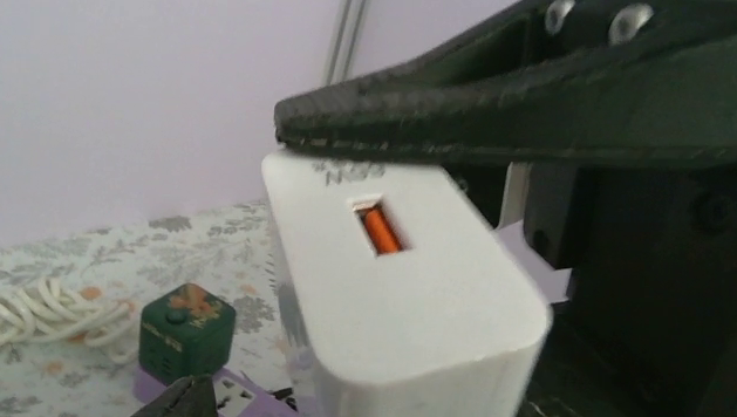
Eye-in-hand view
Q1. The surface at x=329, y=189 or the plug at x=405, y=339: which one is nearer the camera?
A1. The plug at x=405, y=339 is nearer the lens.

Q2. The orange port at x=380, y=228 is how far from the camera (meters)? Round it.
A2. Roughly 0.07 meters from the viewpoint.

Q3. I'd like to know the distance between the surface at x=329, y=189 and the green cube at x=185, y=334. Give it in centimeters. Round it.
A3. Around 32 centimeters, point to point.

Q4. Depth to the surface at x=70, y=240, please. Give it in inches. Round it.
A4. Roughly 22 inches.

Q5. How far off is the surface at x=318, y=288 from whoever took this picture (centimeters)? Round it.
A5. About 6 centimeters from the camera.

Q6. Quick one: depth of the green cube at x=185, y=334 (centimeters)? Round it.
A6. Approximately 36 centimeters.

